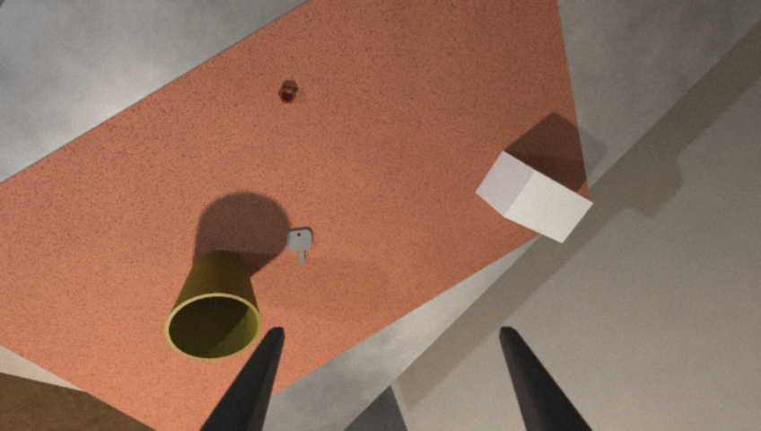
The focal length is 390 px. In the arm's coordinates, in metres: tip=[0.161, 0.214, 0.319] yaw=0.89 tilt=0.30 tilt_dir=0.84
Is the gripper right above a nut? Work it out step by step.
Nut: at (286, 89)
Where the gripper would land: (289, 96)
Gap right in the picture: about -0.002 m
Gap up in the picture: about 0.007 m
Picture right, in the arm's axes = (cos(yaw), sin(yaw)) = (cos(0.89), sin(0.89)) = (0.629, 0.777)
Picture up, in the arm's axes = (-sin(yaw), cos(yaw)) = (-0.777, 0.629)
Move = gap right * picture right + gap up * picture up = -0.002 * (0.629, 0.777) + 0.007 * (-0.777, 0.629) = (-0.007, 0.003) m
New position = tip + move = (0.161, 0.214) + (-0.007, 0.003) = (0.154, 0.217) m
Distance to move = sqrt((-0.007)^2 + 0.003^2) = 0.008 m
Lined up (within 0.02 m)? 0.008 < 0.02, so yes
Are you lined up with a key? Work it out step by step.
Key: at (299, 241)
Where the gripper would land: (289, 96)
Gap right in the picture: about -0.009 m (measured in the arm's xy plane; from this camera angle, the point appears right of the landing spot)
Gap up in the picture: about -0.149 m
Picture right, in the arm's axes = (cos(yaw), sin(yaw)) = (cos(0.89), sin(0.89)) = (0.629, 0.777)
Picture up, in the arm's axes = (-sin(yaw), cos(yaw)) = (-0.777, 0.629)
Move = gap right * picture right + gap up * picture up = -0.009 * (0.629, 0.777) + (-0.149) * (-0.777, 0.629) = (0.110, -0.101) m
New position = tip + move = (0.161, 0.214) + (0.110, -0.101) = (0.271, 0.113) m
Distance to move = sqrt(0.110^2 + (-0.101)^2) = 0.149 m
Lined up (within 0.02 m)? 0.149 >= 0.02, so no
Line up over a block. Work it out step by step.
Block: at (532, 197)
Where the gripper would land: (289, 96)
Gap right in the picture: about 0.228 m
Gap up in the picture: about -0.108 m
Picture right, in the arm's axes = (cos(yaw), sin(yaw)) = (cos(0.89), sin(0.89)) = (0.629, 0.777)
Picture up, in the arm's axes = (-sin(yaw), cos(yaw)) = (-0.777, 0.629)
Move = gap right * picture right + gap up * picture up = 0.228 * (0.629, 0.777) + (-0.108) * (-0.777, 0.629) = (0.227, 0.109) m
New position = tip + move = (0.161, 0.214) + (0.227, 0.109) = (0.388, 0.323) m
Distance to move = sqrt(0.227^2 + 0.109^2) = 0.252 m
Lined up before the move (within 0.02 m)? 0.252 >= 0.02, so no
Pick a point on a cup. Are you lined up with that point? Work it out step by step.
Cup: at (214, 316)
Where the gripper would land: (289, 96)
Gap right in the picture: about -0.100 m
Gap up in the picture: about -0.198 m
Picture right, in the arm's axes = (cos(yaw), sin(yaw)) = (cos(0.89), sin(0.89)) = (0.629, 0.777)
Picture up, in the arm's axes = (-sin(yaw), cos(yaw)) = (-0.777, 0.629)
Move = gap right * picture right + gap up * picture up = -0.100 * (0.629, 0.777) + (-0.198) * (-0.777, 0.629) = (0.091, -0.202) m
New position = tip + move = (0.161, 0.214) + (0.091, -0.202) = (0.252, 0.012) m
Distance to move = sqrt(0.091^2 + (-0.202)^2) = 0.222 m
Lined up (within 0.02 m)? 0.222 >= 0.02, so no
